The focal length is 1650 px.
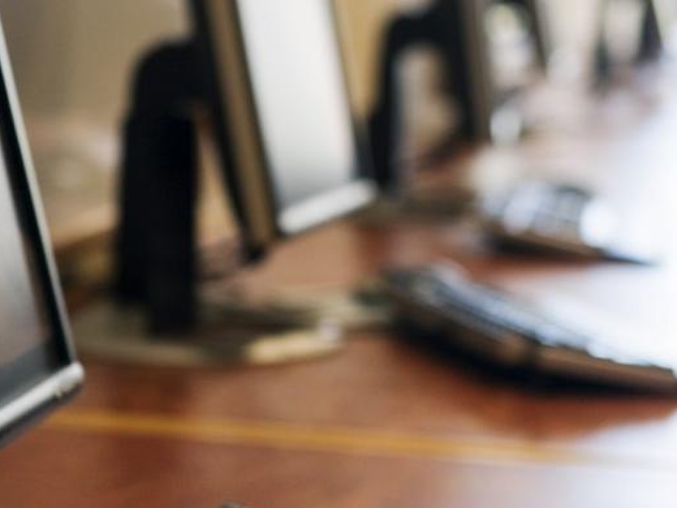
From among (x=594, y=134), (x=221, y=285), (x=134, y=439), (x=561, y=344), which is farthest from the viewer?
(x=594, y=134)

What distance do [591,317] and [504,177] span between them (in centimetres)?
126

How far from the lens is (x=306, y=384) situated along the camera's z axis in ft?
5.40

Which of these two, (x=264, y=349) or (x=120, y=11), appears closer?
(x=264, y=349)

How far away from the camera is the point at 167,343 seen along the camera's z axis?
1721mm

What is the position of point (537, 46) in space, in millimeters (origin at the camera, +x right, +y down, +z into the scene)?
(441, -462, 3689)

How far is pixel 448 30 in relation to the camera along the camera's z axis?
254 cm

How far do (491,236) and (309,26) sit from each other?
2.02ft

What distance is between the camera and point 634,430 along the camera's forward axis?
156 cm

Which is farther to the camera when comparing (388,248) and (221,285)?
(388,248)

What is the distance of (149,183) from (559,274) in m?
0.75

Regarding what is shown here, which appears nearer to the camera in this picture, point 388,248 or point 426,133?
point 388,248

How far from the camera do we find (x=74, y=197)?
1.96 m

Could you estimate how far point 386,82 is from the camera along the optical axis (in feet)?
8.59

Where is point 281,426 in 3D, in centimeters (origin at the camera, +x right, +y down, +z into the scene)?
(-5, 16, 150)

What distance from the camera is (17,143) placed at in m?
1.09

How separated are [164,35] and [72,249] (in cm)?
44

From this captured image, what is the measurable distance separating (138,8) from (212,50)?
1.94 feet

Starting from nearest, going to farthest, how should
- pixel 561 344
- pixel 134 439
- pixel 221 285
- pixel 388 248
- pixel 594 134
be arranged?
pixel 134 439 < pixel 561 344 < pixel 221 285 < pixel 388 248 < pixel 594 134

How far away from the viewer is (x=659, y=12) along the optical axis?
5.18 meters

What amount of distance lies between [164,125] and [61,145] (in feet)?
0.88

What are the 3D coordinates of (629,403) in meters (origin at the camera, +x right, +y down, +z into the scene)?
(0.29, 0.15, 1.65)

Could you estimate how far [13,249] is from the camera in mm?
1072
